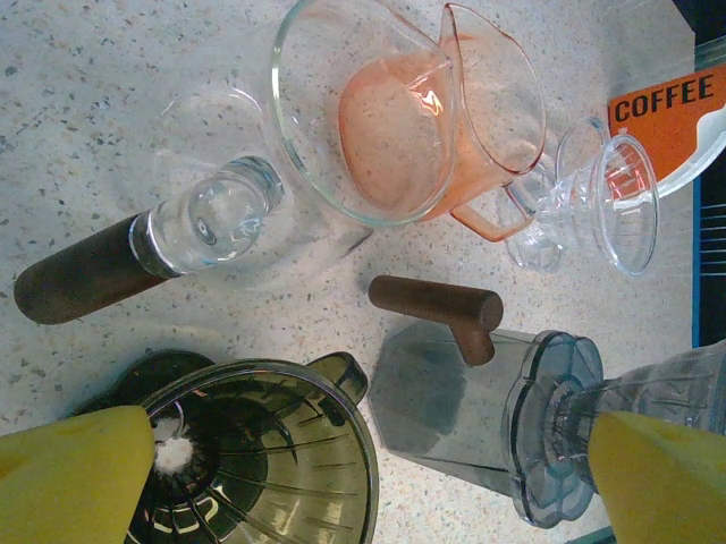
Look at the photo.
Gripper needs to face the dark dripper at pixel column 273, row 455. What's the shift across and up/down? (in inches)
1.6 in left and 3.2 in down
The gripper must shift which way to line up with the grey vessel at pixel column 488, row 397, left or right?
right
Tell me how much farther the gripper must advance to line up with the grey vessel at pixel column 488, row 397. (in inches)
3.7 in
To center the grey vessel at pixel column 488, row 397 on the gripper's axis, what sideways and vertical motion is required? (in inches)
2.2 in right and 3.0 in down
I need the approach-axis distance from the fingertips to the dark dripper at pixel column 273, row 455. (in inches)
2.5 in
